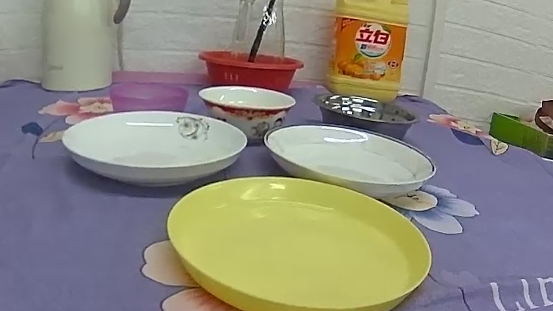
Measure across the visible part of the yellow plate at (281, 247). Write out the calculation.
Real size ≈ 17.3 cm
Edges: (167, 226), (425, 275)
Size in the image = √((425 − 167)² + (275 − 226)²) = 263 px
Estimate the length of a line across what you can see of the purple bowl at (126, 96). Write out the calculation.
Real size ≈ 9.4 cm
Edges: (110, 97), (187, 97)
Size in the image = 187 − 110 = 77 px
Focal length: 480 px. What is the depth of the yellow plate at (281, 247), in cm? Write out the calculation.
Depth = focal length × real size ÷ size in the image = 480 × 17.3 ÷ 263 = 31.6 cm
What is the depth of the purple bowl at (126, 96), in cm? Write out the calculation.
Depth = focal length × real size ÷ size in the image = 480 × 9.4 ÷ 77 = 58.6 cm
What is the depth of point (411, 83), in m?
1.01
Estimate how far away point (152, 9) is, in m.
0.87
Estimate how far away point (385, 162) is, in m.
0.51
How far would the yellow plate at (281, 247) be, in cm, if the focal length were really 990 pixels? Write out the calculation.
Depth = focal length × real size ÷ size in the image = 990 × 17.3 ÷ 263 = 65.1 cm
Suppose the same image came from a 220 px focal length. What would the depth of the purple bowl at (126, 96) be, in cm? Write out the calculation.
Depth = focal length × real size ÷ size in the image = 220 × 9.4 ÷ 77 = 26.9 cm
